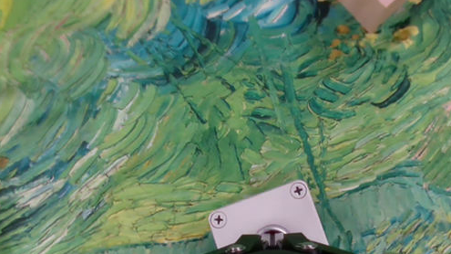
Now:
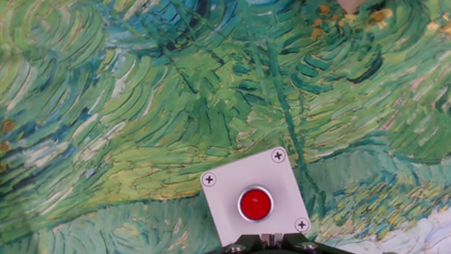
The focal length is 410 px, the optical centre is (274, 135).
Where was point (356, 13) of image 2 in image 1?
[378, 32]
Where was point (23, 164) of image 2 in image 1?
[14, 205]
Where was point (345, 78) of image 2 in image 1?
[369, 102]
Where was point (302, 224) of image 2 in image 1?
out of view
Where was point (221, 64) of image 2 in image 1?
[232, 91]
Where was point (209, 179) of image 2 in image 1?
[218, 219]
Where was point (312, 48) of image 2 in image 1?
[331, 71]
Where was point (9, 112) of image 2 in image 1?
[2, 148]
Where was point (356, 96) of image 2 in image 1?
[382, 122]
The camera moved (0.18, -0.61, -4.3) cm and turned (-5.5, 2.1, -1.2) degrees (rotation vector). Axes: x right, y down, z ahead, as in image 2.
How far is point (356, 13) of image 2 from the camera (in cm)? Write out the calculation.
In image 1: (378, 32)
Lens distortion: small
With the camera's turn undone = (378, 32) rotated by (5.5, -2.1, 1.2) degrees = (367, -8)
Shift in y = -8 - 13 = -21 px
Pixels from centre = -8 - 135 = -143 px
Depth = (focal length × move down - pixels from centre × move ahead) / shift = (410 × (-0.61) - (-143) × (-4.3)) / (-21) = (-250.1 - 614.9) / (-21) = -865 / (-21) = 41.2 cm
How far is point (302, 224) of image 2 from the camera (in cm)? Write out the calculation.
In image 1: out of view, so can't triangulate
Depth ≈ 33.6 cm
